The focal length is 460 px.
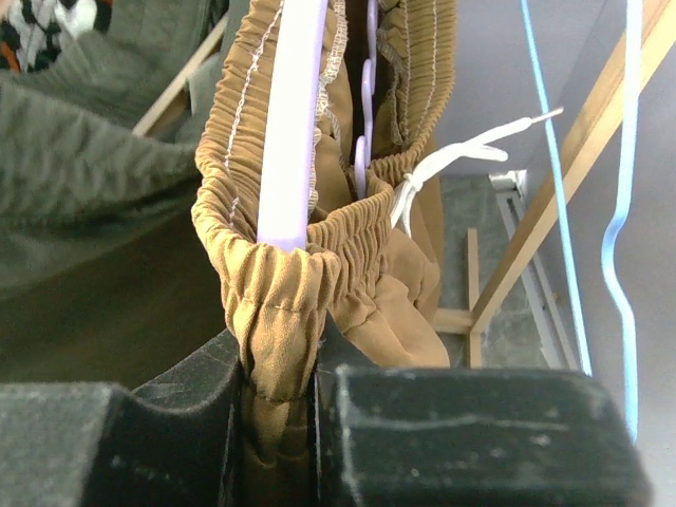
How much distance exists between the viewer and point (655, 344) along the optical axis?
457 millimetres

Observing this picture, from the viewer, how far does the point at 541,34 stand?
1.671 feet

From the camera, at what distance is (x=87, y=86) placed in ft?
0.750

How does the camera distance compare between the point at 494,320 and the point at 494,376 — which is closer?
the point at 494,376

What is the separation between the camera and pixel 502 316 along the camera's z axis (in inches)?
23.28

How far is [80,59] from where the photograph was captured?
228mm

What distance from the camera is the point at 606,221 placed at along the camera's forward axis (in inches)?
20.20

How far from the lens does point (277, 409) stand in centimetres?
9.1

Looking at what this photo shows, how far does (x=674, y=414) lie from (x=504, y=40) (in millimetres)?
409

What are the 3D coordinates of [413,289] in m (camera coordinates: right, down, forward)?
(0.029, 0.014, 0.183)

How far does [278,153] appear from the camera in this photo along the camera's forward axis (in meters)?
0.110

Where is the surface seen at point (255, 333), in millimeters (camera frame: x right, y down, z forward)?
(-17, 17, 95)

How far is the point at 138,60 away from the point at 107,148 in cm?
12.0

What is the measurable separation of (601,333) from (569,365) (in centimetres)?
5.6

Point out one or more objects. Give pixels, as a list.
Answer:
- empty blue wire hanger (617,211)
- lilac hanger (290,117)

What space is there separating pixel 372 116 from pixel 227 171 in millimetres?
79

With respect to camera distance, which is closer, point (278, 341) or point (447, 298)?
point (278, 341)

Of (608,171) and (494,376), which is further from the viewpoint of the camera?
(608,171)
